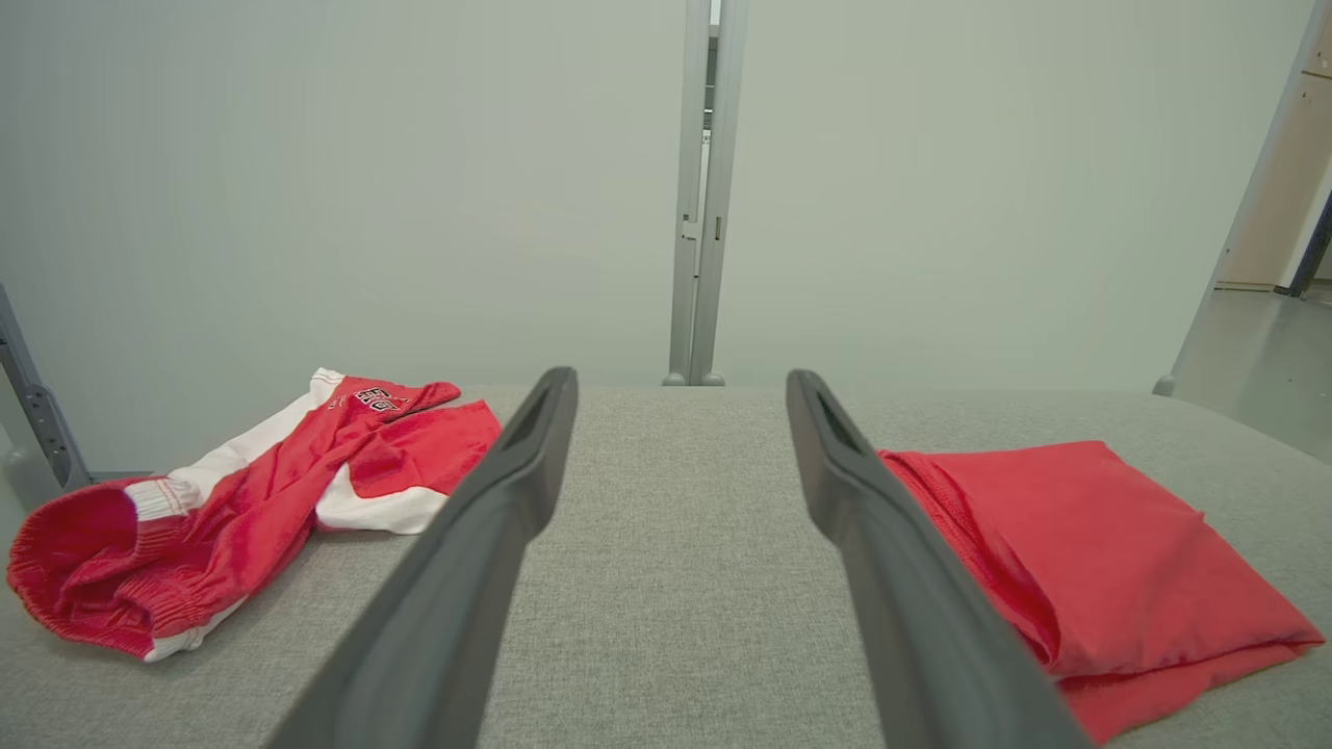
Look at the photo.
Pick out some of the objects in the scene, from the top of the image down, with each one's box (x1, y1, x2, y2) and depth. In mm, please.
1. red and white jacket: [7, 369, 501, 662]; 245 mm
2. folded red cloth: [880, 442, 1324, 743]; 238 mm

